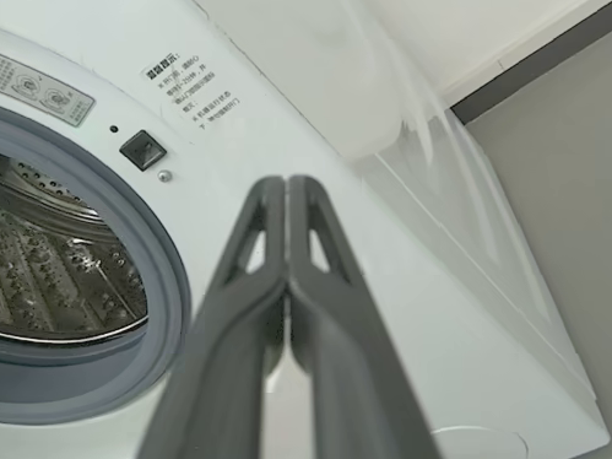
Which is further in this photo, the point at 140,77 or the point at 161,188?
the point at 161,188

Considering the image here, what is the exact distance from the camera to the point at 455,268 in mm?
432

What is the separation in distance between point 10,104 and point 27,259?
518mm

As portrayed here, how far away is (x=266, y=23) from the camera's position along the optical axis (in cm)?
37.3

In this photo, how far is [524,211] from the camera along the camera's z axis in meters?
0.823

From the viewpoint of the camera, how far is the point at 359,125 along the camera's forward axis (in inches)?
16.80

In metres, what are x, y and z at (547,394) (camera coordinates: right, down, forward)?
(0.192, 0.130, 0.505)

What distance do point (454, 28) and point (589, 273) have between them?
43.2cm

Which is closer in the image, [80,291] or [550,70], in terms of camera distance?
[80,291]

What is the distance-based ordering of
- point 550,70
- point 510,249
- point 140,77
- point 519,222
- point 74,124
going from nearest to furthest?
point 140,77 → point 74,124 → point 510,249 → point 519,222 → point 550,70

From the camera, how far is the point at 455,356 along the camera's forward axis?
46.9 centimetres

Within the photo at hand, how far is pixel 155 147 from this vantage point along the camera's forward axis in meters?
0.371

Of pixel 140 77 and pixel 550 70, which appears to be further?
pixel 550 70

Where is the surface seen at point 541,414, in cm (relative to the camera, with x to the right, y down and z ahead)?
(19.2, 15.0, 52.1)

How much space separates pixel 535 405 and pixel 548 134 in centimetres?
49.1

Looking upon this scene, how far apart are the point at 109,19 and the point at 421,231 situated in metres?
0.236

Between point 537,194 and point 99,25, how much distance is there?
674mm

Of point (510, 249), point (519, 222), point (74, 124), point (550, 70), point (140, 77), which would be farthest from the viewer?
point (550, 70)

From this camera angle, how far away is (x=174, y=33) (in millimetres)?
304

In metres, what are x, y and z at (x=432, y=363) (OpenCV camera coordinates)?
(0.095, 0.100, 0.474)

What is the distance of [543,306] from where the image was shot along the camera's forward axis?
63.9 cm

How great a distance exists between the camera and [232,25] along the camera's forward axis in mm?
322

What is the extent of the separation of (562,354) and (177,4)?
468 millimetres
